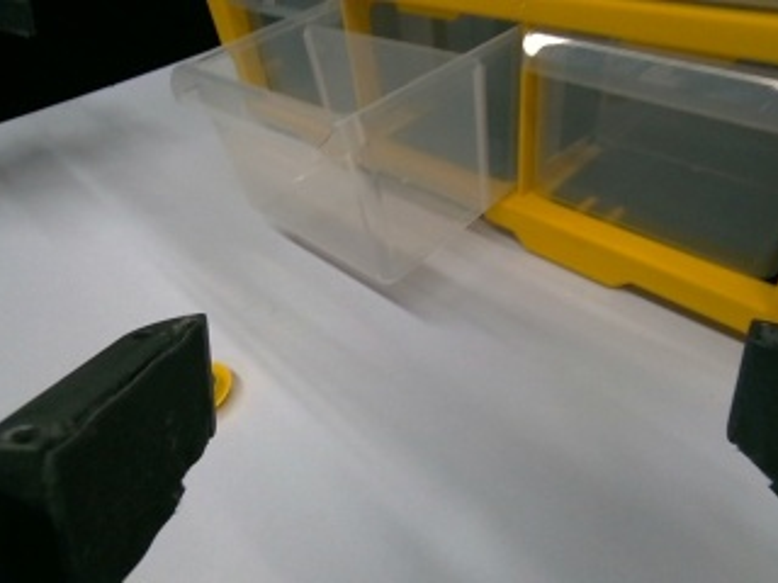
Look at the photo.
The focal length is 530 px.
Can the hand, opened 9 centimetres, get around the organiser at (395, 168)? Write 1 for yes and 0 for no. 0
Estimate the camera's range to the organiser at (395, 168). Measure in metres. 0.20 metres
